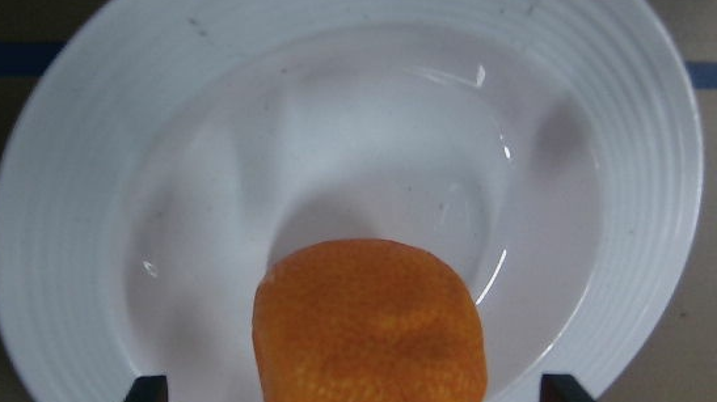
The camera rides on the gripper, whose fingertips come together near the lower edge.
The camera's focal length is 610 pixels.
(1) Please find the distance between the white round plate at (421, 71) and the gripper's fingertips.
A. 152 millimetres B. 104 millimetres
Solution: B
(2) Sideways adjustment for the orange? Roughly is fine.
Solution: 9 millimetres to the right
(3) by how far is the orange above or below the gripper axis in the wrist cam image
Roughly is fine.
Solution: 3 millimetres up
